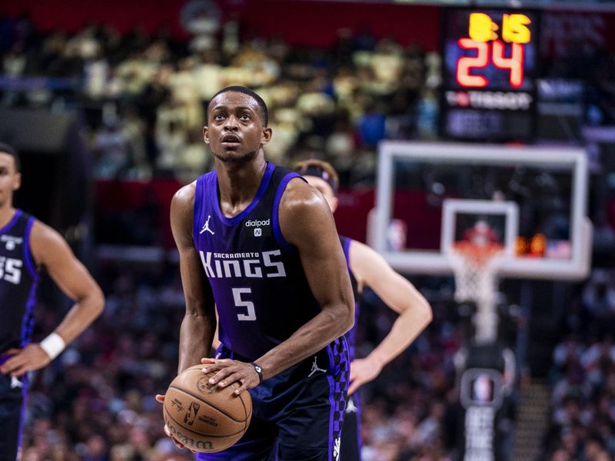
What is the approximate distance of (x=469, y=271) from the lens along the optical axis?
26750 millimetres

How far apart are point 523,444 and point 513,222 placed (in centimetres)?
719

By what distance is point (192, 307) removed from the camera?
936 centimetres

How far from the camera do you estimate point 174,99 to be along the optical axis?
37.4 m

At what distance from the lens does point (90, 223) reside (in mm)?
33625

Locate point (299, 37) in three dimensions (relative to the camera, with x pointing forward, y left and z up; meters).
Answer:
(45.41, 0.17, 4.11)

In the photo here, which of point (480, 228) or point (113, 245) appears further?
point (113, 245)

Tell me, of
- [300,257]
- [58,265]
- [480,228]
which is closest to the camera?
[300,257]

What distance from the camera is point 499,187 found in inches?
1070

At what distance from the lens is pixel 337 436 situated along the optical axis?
29.1ft

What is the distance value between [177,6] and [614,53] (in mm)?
11532

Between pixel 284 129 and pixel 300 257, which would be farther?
pixel 284 129

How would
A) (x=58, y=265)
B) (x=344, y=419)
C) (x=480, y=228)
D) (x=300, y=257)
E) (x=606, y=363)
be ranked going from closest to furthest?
(x=300, y=257) → (x=344, y=419) → (x=58, y=265) → (x=480, y=228) → (x=606, y=363)

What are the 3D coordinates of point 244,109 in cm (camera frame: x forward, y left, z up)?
(837, 25, 47)

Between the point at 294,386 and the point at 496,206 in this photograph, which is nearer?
the point at 294,386

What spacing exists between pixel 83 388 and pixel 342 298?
70.8 feet

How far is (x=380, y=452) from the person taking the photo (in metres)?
25.0

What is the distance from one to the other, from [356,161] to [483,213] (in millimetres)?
7763

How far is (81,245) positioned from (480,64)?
12.3 m

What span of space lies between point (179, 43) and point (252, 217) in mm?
34332

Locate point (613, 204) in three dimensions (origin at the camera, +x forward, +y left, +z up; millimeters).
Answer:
(34000, -4860, 410)

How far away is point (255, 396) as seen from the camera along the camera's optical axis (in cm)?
880

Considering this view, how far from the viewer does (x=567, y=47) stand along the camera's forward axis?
39.9 meters
